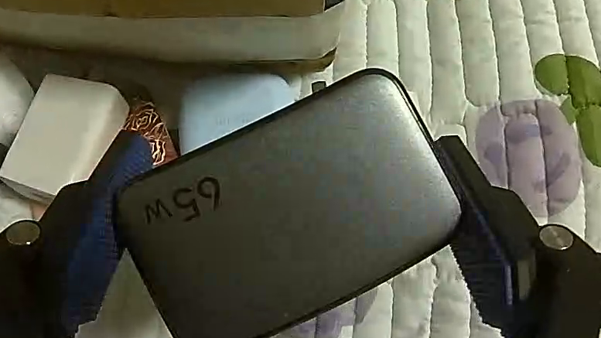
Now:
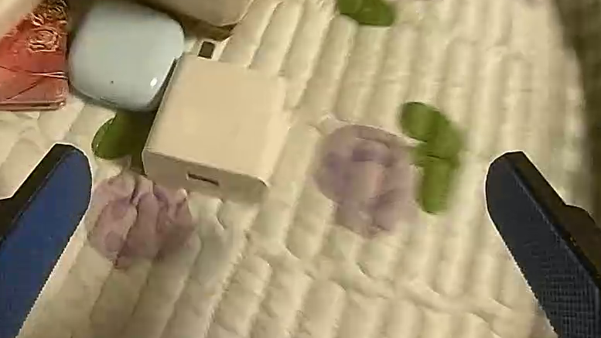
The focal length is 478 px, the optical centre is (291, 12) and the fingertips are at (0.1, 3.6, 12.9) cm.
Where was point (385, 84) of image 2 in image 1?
[510, 49]
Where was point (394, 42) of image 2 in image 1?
[499, 2]
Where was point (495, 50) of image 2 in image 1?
out of view
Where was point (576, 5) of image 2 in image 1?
out of view
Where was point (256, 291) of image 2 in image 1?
[464, 314]
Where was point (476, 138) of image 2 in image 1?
out of view
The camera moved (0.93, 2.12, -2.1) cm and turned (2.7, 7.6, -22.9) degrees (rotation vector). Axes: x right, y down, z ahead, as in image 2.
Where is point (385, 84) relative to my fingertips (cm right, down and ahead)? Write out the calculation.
Match in image 1: (510, 49)
Lens distortion: too large to triangulate
Estimated depth ≈ 21.8 cm
Right of the camera = (x − centre x) × depth / focal length = (385 − 291) × 21.8 / 478 = 4.3 cm
Down from the camera = (y − centre y) × depth / focal length = (84 − 12) × 21.8 / 478 = 3.3 cm
From the fingertips = (right, down, depth) − fingertips = (4.3, 3.3, 21.8) − (0.1, 3.6, 12.9) = (4.2, -0.3, 8.9) cm
Between the fingers? no
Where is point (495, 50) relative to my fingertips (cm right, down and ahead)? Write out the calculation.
Match in image 1: out of view, so can't triangulate
Estimated depth ≈ 23.2 cm
Right of the camera ≈ 10.6 cm
Down from the camera ≈ 2.0 cm
From the fingertips = (right, down, depth) − fingertips = (10.6, 2.0, 23.2) − (0.1, 3.6, 12.9) = (10.5, -1.6, 10.3) cm
Between the fingers? no
